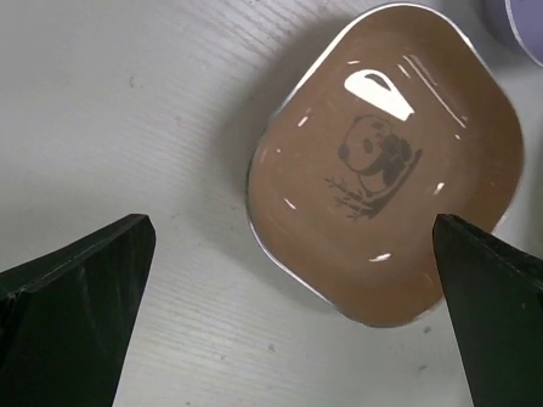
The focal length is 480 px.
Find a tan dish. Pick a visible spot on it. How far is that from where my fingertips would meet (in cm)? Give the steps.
Where the fingertips would meet: at (290, 224), depth ≈ 14.9 cm
Tan dish: at (396, 134), depth ≈ 26.7 cm
Forward = object depth - fingertip depth = 26.7 - 14.9 = 11.8 cm
Right of the fingertips ≈ 5.5 cm
Down from the fingertips ≈ -3.7 cm
Total distance = √(forward² + right² + down²) = √(11.8² + 5.5² + (-3.7)²) = 13.5 cm
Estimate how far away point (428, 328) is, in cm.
30.5
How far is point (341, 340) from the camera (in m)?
0.279
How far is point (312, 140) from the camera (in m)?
0.246
